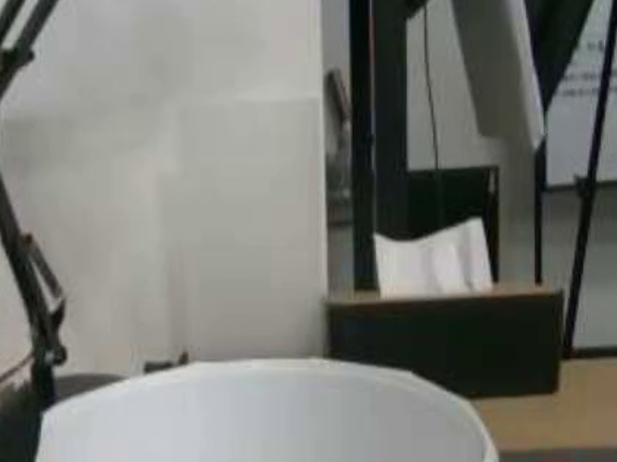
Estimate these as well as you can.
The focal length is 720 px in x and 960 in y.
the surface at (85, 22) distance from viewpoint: 77.8 centimeters
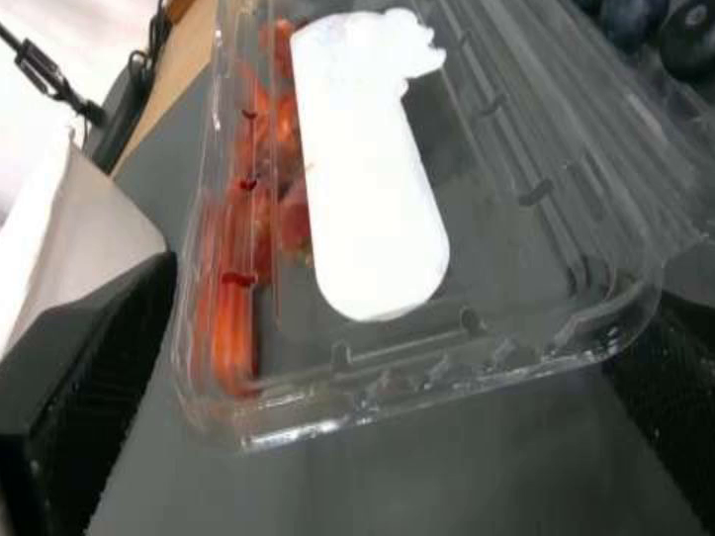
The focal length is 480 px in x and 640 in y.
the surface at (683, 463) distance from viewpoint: 9.2 centimeters
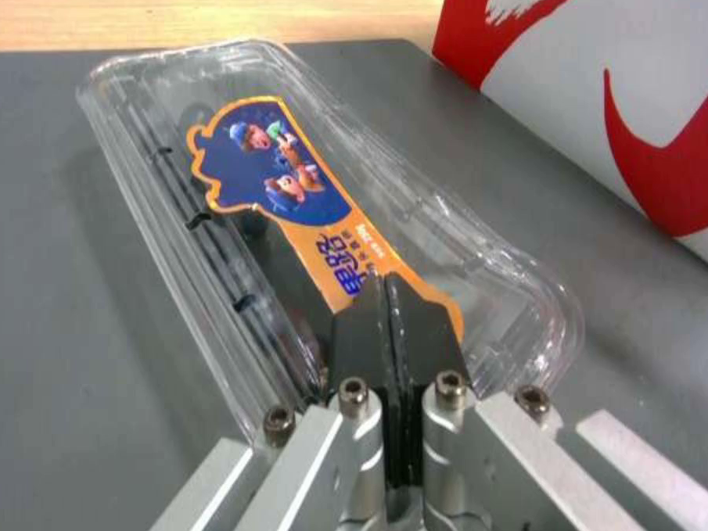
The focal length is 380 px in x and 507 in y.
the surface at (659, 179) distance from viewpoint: 25.3 centimeters
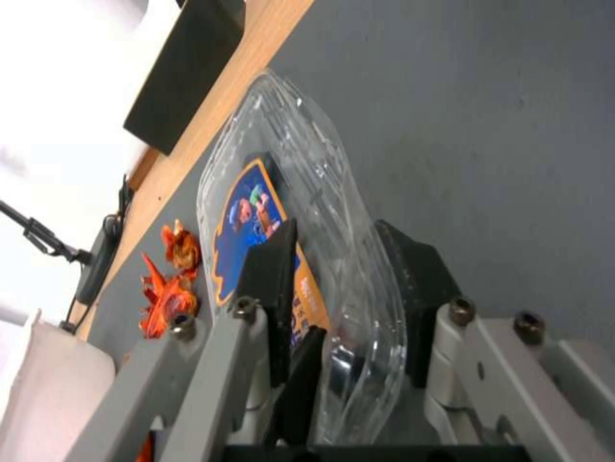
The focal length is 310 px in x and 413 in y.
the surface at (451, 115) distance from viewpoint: 14.3 centimeters
